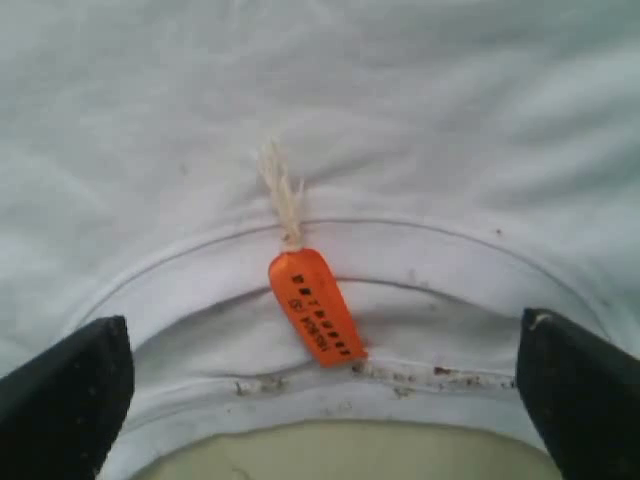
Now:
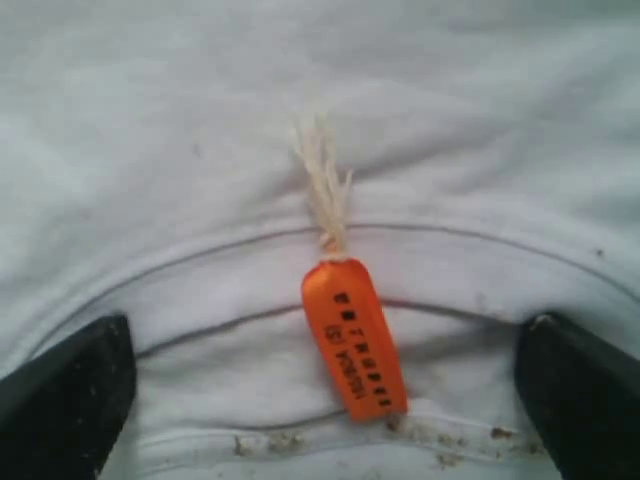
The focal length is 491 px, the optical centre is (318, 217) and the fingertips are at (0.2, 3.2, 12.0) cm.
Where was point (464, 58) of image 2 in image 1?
[385, 87]
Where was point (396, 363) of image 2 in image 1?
[351, 323]
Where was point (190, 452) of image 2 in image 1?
[202, 396]
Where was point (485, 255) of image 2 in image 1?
[414, 239]
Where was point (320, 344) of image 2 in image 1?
[287, 313]
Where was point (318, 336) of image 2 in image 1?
[284, 307]
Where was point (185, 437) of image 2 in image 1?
[197, 385]
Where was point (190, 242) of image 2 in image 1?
[186, 240]
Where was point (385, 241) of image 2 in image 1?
[336, 232]
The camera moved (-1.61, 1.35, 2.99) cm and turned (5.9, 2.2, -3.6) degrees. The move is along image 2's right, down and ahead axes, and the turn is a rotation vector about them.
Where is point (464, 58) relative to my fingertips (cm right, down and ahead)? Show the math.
In image 1: (385, 87)
Lens distortion: small
Without the rotation = (385, 87) rotated by (-5.9, -2.2, 3.6) degrees = (371, 144)
Disparity in x = 371 - 464 = -93 px
Pixels from centre = 371 - 318 = 53 px
Depth = (focal length * move right - pixels from centre * move ahead) / disparity = (491 * (-1.61) - 53 * 2.99) / (-93) = (-790.51 - 158.47) / (-93) = -948.98 / (-93) = 10.2 cm
Right of the camera = (x - centre x) * depth / focal length = (464 - 318) * 10.2 / 491 = 3.0 cm
Down from the camera = (y - centre y) * depth / focal length = (58 - 217) * 10.2 / 491 = -3.3 cm
Offset = (right, down, depth) - fingertips = (3.0, -3.3, 10.2) - (0.2, 3.2, 12.0) = (2.8, -6.5, -1.8) cm
Between the fingers? no
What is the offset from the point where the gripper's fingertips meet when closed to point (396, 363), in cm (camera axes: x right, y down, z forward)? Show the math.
In image 1: (351, 323)
Lens distortion: small
Without the rotation = (351, 323) rotated by (-5.9, -2.2, 3.6) degrees = (324, 378)
Disparity in x = 324 - 396 = -72 px
Pixels from centre = 324 - 318 = 6 px
Depth = (focal length * move right - pixels from centre * move ahead) / disparity = (491 * (-1.61) - 6 * 2.99) / (-72) = (-790.51 - 17.94) / (-72) = -808.45 / (-72) = 11.2 cm
Right of the camera = (x - centre x) * depth / focal length = (396 - 318) * 11.2 / 491 = 1.8 cm
Down from the camera = (y - centre y) * depth / focal length = (363 - 217) * 11.2 / 491 = 3.3 cm
Offset = (right, down, depth) - fingertips = (1.8, 3.3, 11.2) - (0.2, 3.2, 12.0) = (1.6, 0.1, -0.8) cm
Between the fingers? yes
